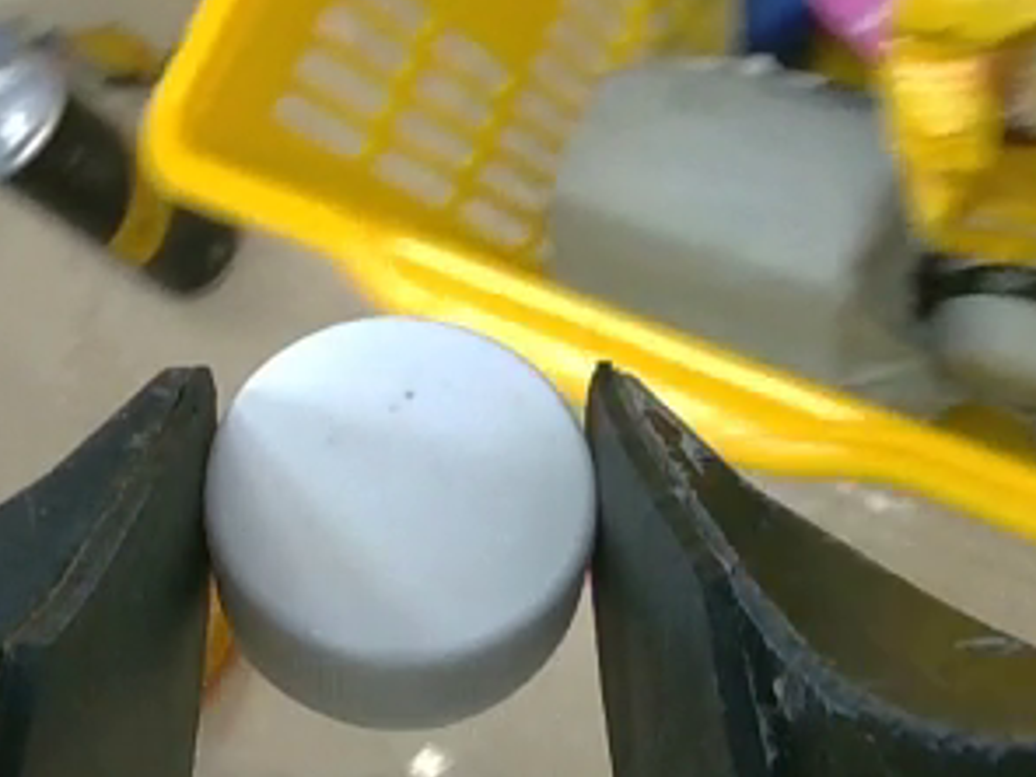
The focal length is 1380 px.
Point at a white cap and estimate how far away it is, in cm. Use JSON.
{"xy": [400, 498], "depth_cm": 14.0}
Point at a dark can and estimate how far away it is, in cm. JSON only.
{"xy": [26, 131], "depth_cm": 57.7}
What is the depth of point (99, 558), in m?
0.093
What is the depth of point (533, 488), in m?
0.141
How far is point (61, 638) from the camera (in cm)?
8.1
